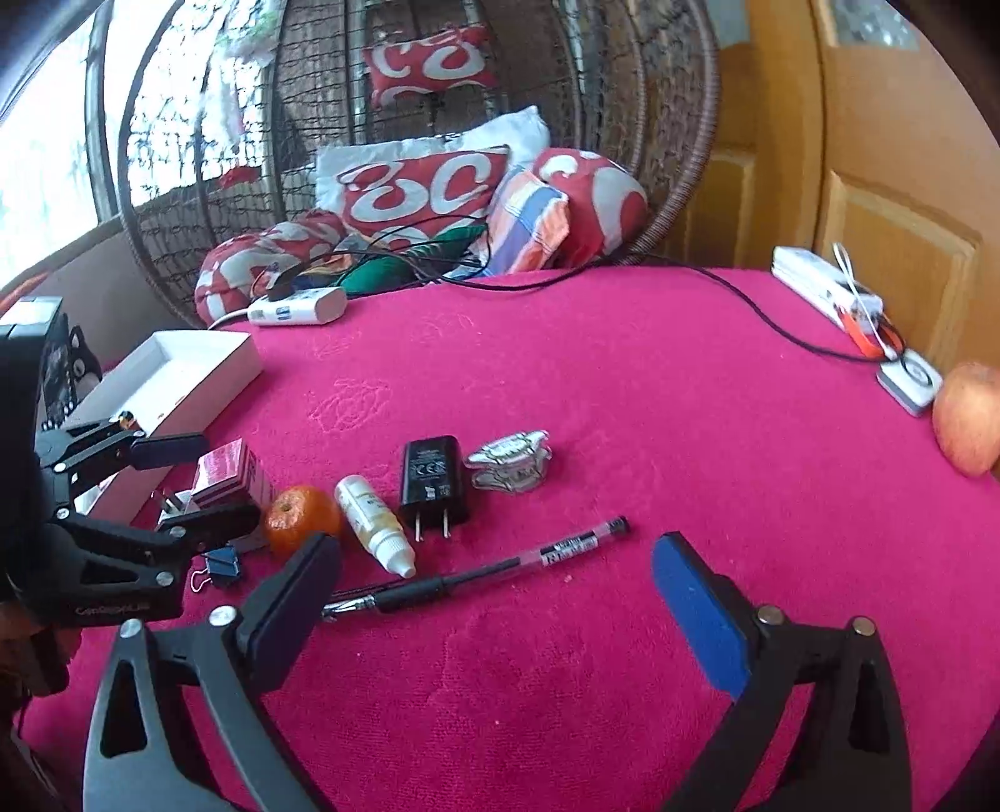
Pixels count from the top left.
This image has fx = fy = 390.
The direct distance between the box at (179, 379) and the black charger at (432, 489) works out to 377 mm.
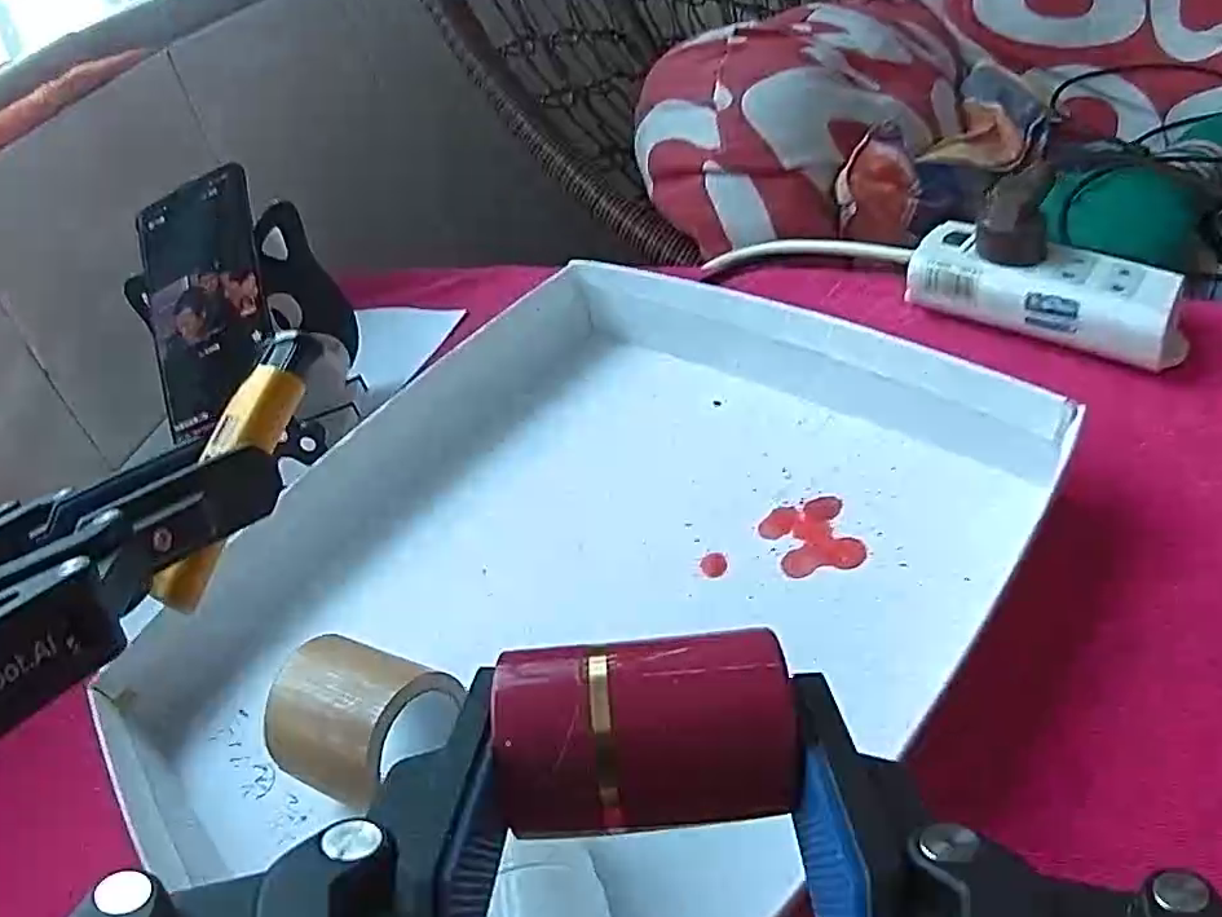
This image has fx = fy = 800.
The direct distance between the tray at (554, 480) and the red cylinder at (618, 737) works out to 234 mm.
